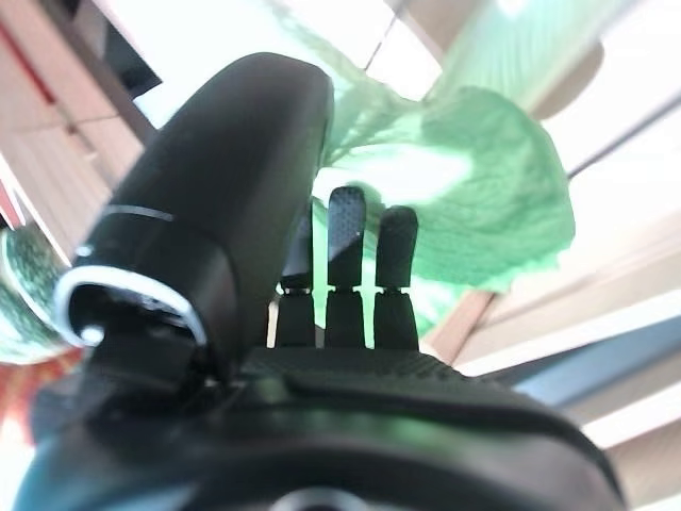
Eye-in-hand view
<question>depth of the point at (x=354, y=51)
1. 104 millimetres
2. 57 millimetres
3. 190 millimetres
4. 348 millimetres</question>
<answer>4</answer>
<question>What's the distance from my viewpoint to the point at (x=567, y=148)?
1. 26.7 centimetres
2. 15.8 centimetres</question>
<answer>1</answer>
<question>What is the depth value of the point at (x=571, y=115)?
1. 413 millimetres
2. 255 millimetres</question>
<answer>2</answer>
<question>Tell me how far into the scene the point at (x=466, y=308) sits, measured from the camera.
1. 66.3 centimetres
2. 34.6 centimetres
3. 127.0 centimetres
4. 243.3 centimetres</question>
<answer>2</answer>
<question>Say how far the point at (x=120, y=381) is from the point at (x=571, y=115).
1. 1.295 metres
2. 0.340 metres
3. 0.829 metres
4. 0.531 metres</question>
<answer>2</answer>
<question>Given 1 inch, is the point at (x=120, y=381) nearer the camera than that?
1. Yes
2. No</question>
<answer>2</answer>
